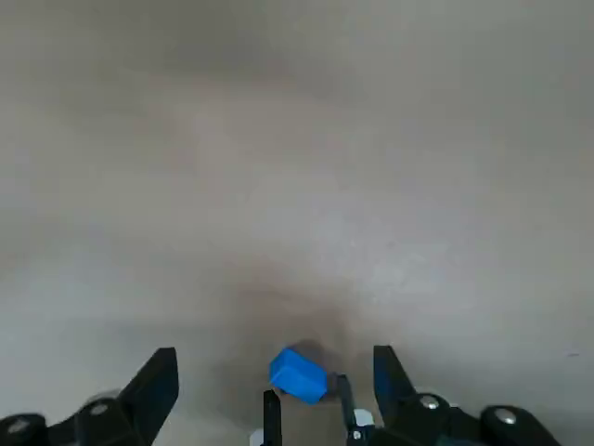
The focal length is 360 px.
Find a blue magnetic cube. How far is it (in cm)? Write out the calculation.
Position in the image: (295, 375)
Edge pixels: (273, 361), (325, 392)
Size in pixels = sqrt((325 - 273)^2 + (392 - 361)^2) = 61 px
Real size ≈ 4.3 cm
Distance = focal length * real size / size in pixels = 360 * 4.3 / 61 = 25.4 cm
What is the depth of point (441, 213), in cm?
24.2
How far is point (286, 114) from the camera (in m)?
0.217
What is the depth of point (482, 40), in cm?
20.7
